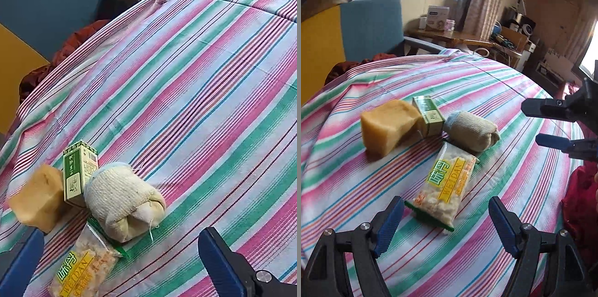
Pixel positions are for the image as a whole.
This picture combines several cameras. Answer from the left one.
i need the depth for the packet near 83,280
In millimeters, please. 178 millimeters
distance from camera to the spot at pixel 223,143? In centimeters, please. 19.6 centimeters
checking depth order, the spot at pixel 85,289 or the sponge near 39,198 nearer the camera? the spot at pixel 85,289
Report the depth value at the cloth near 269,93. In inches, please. 7.5 inches
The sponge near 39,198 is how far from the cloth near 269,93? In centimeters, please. 26.9 centimeters
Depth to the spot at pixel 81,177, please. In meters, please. 0.228 meters
